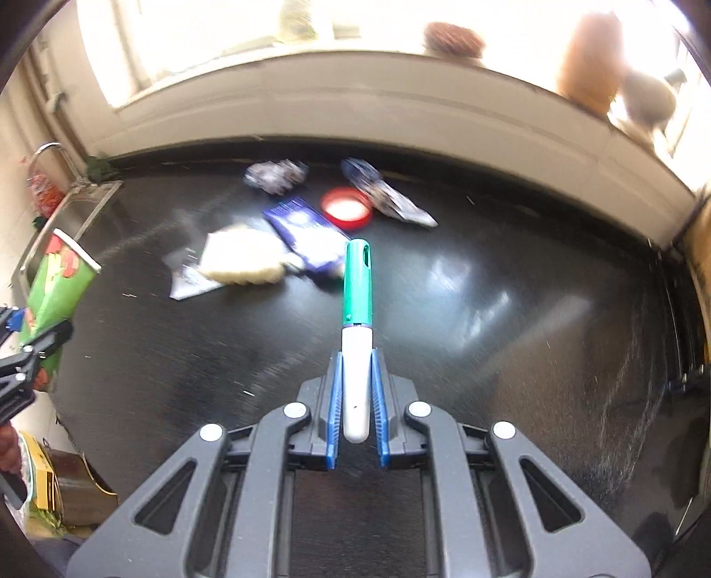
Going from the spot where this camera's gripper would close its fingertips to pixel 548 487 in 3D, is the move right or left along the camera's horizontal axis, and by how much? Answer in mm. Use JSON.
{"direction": "right", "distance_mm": 47}

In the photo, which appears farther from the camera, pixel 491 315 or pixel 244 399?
pixel 491 315

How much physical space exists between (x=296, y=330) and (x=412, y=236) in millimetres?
154

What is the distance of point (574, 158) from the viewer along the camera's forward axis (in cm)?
22.3

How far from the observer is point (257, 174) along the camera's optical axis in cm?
31.9

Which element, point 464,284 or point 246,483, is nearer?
point 246,483

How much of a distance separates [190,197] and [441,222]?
366 millimetres

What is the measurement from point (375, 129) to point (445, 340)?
26.4 centimetres

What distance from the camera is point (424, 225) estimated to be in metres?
0.29

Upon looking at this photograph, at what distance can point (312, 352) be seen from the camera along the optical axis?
230 millimetres

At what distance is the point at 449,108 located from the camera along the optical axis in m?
0.25

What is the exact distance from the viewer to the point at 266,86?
0.899 feet

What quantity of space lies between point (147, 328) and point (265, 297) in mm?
155

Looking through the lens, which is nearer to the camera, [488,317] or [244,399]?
[244,399]

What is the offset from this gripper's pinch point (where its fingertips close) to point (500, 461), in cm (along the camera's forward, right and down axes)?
(-7.7, 3.4, 0.6)

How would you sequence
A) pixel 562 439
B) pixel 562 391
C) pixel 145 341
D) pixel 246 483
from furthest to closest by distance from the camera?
pixel 145 341 > pixel 562 391 > pixel 562 439 > pixel 246 483

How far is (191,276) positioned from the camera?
0.903ft

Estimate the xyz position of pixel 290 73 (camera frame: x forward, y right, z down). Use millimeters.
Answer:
(254, -84, -273)

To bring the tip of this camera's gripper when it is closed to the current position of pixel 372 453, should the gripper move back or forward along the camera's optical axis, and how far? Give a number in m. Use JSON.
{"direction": "forward", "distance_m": 0.058}

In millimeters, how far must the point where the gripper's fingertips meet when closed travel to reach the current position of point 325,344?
109

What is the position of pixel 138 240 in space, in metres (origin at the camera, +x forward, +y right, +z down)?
(0.316, -0.336, -0.079)

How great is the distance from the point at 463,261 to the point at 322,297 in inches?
5.82

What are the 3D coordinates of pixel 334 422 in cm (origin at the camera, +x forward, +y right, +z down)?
(7.5, -0.7, 3.9)

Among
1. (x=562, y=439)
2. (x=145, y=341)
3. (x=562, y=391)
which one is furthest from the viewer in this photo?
(x=145, y=341)

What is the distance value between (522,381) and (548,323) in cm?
7.1

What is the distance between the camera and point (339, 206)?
29.4cm

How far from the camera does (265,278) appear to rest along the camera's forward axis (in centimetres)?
25.1
